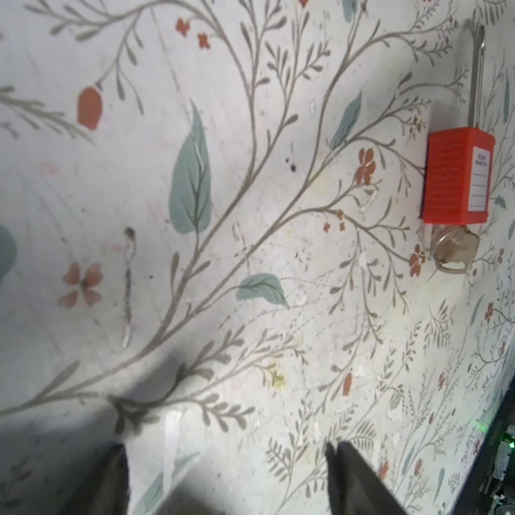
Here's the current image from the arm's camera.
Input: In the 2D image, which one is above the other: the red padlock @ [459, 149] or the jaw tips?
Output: the red padlock @ [459, 149]
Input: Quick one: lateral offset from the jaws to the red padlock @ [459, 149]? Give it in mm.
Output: right: 118 mm
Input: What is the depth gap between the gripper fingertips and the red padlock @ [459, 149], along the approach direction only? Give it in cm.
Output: approximately 12.0 cm
